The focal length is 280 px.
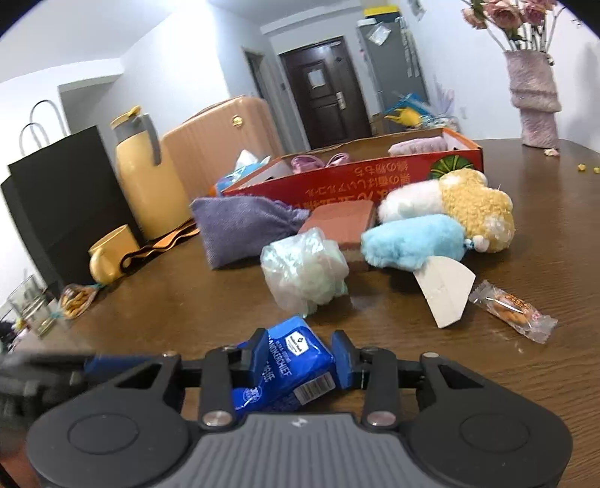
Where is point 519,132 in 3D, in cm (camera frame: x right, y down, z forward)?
(90.7, -57.3, 78.3)

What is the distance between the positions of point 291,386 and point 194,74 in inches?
126.41

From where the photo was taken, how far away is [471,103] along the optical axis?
1.23 meters

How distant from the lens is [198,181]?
68.0 cm

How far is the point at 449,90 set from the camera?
1.56 meters

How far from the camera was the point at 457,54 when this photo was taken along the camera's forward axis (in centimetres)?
110.7

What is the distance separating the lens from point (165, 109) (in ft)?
8.31

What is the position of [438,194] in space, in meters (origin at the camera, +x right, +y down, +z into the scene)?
(0.123, -0.069, 0.224)

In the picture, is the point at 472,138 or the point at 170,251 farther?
the point at 472,138

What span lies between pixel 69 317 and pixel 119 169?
0.34 metres

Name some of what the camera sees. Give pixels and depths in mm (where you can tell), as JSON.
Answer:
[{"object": "yellow-and-white plush", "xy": [468, 210], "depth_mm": 190}, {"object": "wrapped snack", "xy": [514, 307], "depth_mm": 136}, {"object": "red cardboard box", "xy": [375, 176], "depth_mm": 283}, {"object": "blue handkerchief tissue pack", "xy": [288, 364], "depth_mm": 130}, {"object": "brown table", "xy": [543, 240]}, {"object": "blue plush", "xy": [412, 240], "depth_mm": 178}]

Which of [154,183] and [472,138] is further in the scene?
[472,138]

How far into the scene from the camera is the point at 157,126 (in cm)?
266.4

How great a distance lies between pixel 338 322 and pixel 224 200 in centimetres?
17.7

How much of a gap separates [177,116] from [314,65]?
2576 mm

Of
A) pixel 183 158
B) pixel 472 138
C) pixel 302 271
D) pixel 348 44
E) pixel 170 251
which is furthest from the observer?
pixel 348 44

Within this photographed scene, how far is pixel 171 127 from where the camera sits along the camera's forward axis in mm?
2647

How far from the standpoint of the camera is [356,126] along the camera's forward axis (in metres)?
4.16
